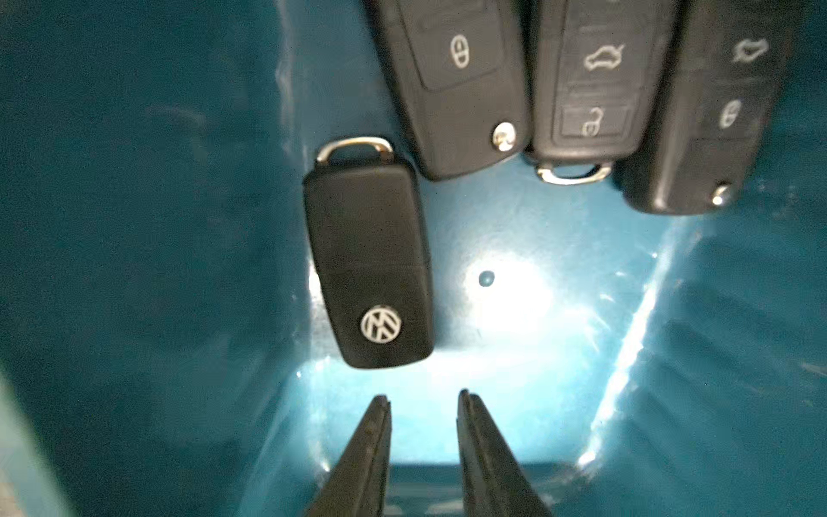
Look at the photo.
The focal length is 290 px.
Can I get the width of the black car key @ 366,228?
3.2 cm

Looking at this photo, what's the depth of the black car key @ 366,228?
7.9 cm

